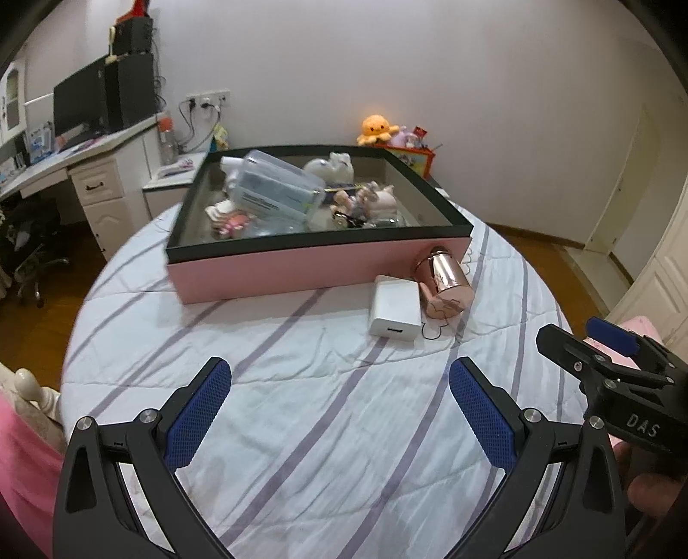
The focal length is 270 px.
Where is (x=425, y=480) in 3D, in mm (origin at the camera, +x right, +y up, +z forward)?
(55, -124, 126)

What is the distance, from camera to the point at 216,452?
12.5 centimetres

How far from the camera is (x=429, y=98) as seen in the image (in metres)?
1.128

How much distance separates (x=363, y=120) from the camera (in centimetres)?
121.5

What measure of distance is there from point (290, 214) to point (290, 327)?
0.119 metres

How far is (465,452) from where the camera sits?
0.139 metres

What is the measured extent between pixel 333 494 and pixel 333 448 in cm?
3.1

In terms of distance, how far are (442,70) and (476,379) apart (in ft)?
5.176

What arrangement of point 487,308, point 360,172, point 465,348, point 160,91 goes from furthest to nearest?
1. point 160,91
2. point 360,172
3. point 487,308
4. point 465,348

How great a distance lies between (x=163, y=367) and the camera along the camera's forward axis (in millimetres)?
159

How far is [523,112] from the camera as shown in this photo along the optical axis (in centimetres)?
112.5

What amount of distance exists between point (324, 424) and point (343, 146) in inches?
14.65

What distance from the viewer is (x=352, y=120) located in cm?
121.2

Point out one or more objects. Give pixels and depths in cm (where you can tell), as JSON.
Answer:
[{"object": "rose-gold metal bottle", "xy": [445, 282], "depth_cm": 20.6}, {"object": "clear plastic case", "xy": [275, 189]}, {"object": "white charger block", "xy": [396, 312], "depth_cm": 20.2}]

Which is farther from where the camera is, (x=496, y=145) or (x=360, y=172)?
(x=496, y=145)

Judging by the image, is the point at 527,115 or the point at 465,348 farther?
the point at 527,115

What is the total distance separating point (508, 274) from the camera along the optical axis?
0.925ft

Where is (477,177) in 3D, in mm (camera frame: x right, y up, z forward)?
(936, 702, 1495)
